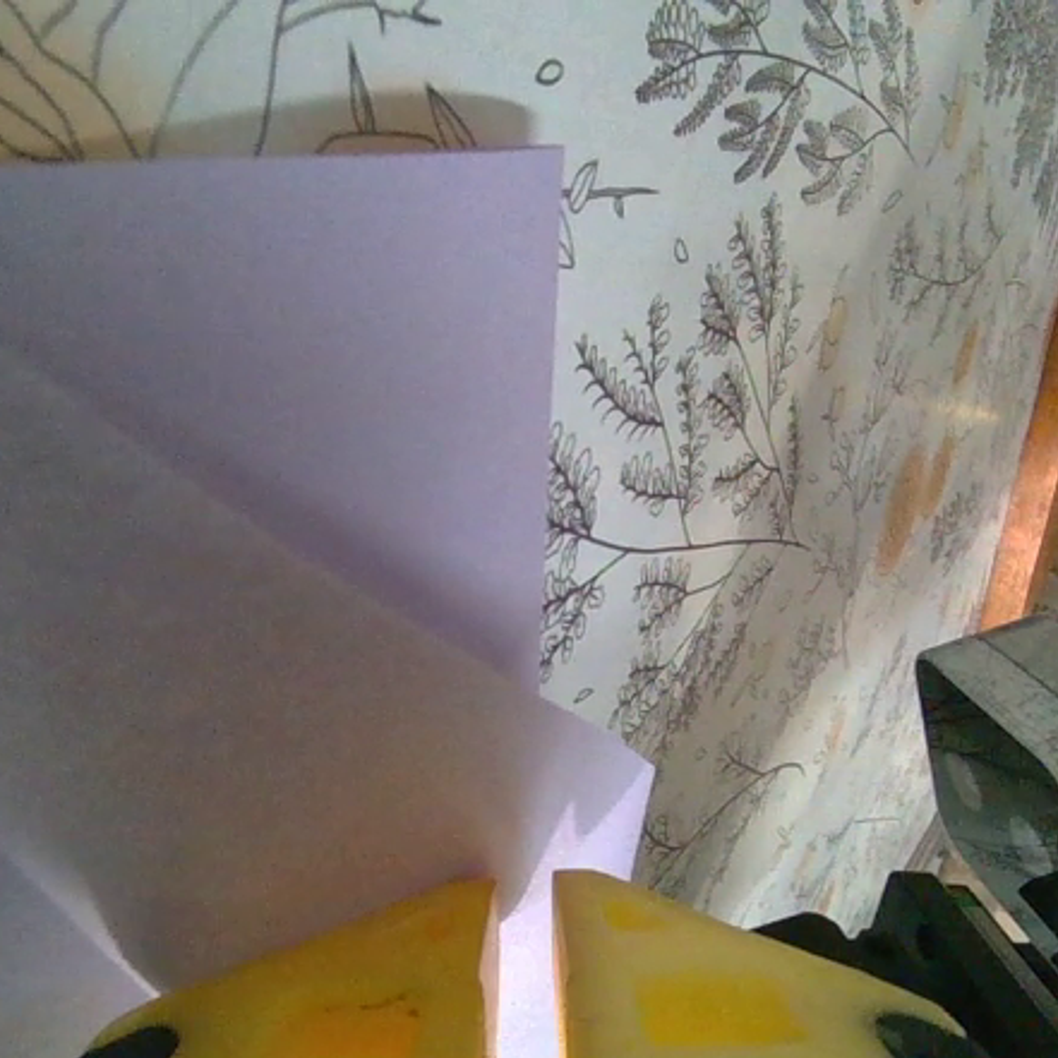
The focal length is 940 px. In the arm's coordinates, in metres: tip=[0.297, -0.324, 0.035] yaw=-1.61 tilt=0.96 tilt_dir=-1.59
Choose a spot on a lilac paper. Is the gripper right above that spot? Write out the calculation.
Lilac paper: pixel (322, 334)
Going straight down, the gripper lands at: (389, 849)
Offset right in the image ~ -0.004 m
Offset up in the image ~ 0.057 m
Image right, in the arm's axes = (cos(yaw), sin(yaw)) = (cos(-1.61), sin(-1.61)) = (-0.039, -0.999)
Image up, in the arm's axes = (-sin(yaw), cos(yaw)) = (0.999, -0.039)
Move = offset right * image right + offset up * image up = -0.004 * (-0.039, -0.999) + 0.057 * (0.999, -0.039) = (0.057, 0.002) m
Goal = tip + move = (0.297, -0.324) + (0.057, 0.002) = (0.354, -0.322) m
Distance to move = sqrt(0.057**2 + 0.002**2) = 0.057 m
Lined up (within 0.02 m)? 0.057 >= 0.02, so no
